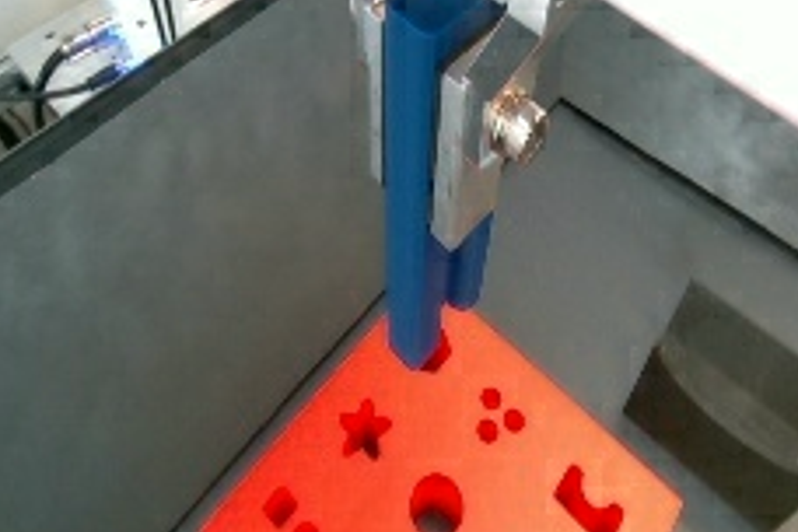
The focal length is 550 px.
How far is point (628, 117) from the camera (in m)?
0.594
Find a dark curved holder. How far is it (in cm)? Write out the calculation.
Location: (733, 404)
Edge pixels: (696, 469), (784, 347)
Span in the image = sqrt((784 - 696)^2 + (469 - 347)^2) = 150 px
Real span: about 11.0 cm
Depth = focal length * real span / span in the image = 550 * 11.0 / 150 = 40.3 cm
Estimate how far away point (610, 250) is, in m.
0.533
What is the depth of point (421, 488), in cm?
38.0
